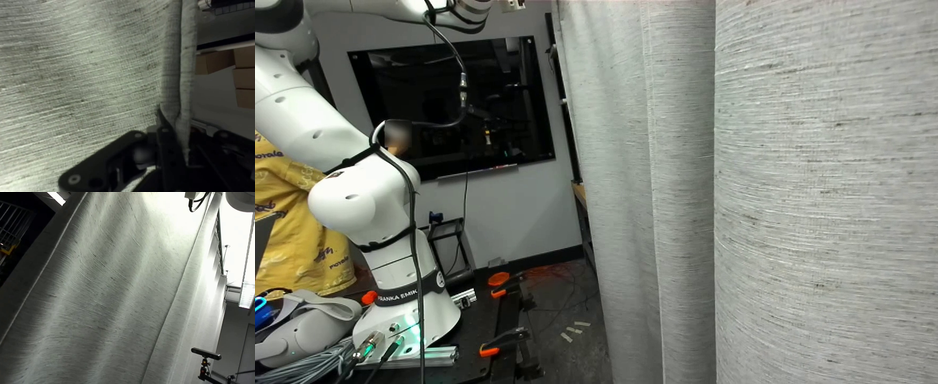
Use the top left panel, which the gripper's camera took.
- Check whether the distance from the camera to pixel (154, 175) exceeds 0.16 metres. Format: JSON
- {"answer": false}
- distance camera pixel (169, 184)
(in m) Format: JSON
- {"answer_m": 0.074}
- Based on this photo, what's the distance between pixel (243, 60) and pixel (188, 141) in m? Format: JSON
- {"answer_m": 1.153}
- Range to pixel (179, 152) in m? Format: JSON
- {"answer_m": 0.097}
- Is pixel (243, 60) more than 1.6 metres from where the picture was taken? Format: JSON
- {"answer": false}
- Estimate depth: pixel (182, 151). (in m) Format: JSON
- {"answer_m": 0.098}
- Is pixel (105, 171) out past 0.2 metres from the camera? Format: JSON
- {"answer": false}
